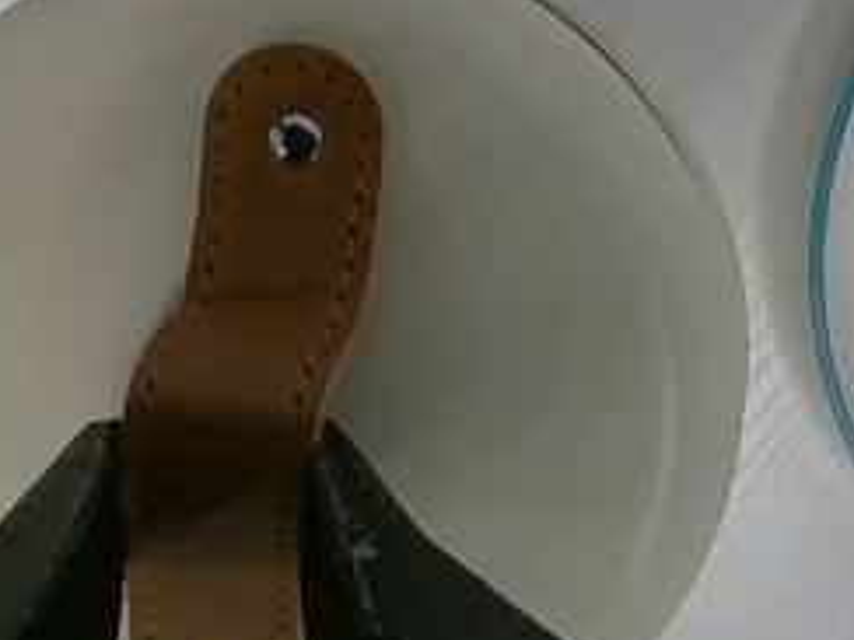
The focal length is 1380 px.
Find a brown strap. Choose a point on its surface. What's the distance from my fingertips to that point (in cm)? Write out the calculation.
Where the fingertips would meet: at (206, 443), depth ≈ 14.9 cm
Brown strap: at (236, 375), depth ≈ 13.8 cm
Forward = object depth - fingertip depth = 13.8 - 14.9 = -1.1 cm
Right of the fingertips ≈ 0.3 cm
Down from the fingertips ≈ -0.8 cm
Distance = √(forward² + right² + down²) = √((-1.1)² + 0.3² + (-0.8)²) = 1.4 cm
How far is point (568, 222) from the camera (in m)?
0.143
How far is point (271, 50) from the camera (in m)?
0.141
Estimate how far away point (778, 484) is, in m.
0.315
